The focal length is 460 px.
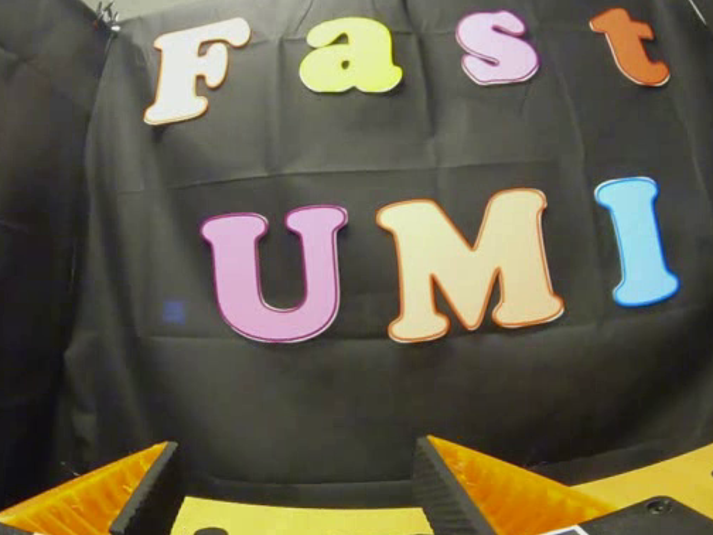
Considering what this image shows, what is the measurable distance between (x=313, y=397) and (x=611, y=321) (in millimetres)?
586

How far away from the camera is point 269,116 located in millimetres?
914

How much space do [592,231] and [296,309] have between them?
0.594m

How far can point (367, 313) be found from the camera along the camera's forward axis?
821 millimetres

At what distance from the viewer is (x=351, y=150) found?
878 mm

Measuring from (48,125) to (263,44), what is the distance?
1.824 ft

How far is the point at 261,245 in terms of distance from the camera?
87.1 centimetres

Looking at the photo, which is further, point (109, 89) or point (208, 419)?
point (109, 89)

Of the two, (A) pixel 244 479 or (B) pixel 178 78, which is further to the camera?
(B) pixel 178 78

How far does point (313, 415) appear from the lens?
0.808 meters

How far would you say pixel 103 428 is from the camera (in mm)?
829

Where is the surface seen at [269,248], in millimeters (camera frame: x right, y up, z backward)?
(-170, 41, -867)

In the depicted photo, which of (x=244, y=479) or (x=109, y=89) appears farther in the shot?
(x=109, y=89)

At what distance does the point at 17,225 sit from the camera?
2.260 ft

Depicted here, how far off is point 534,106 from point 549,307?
0.463 meters

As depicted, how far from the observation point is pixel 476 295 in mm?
790

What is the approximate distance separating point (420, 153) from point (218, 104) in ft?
1.593

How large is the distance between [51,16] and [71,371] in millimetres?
950

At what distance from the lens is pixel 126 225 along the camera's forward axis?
94.6 cm

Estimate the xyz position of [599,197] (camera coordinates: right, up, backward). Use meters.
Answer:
(0.483, 0.142, -0.784)

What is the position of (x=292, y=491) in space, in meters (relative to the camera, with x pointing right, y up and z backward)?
(-0.111, -0.511, -0.786)
